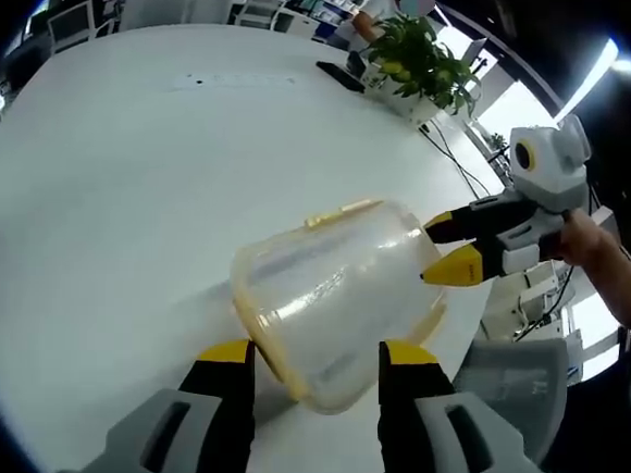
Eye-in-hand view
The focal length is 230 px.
**i need the depth for the point at (436, 295)**
17.1 centimeters

**Estimate the real-world distance between the point at (246, 79) and the point at (262, 98).**
7.5 centimeters

**Let me know the depth of the potted plant seen at (416, 60). Don't guess: give "n/a" if it isn't shown.**
45.6 centimeters

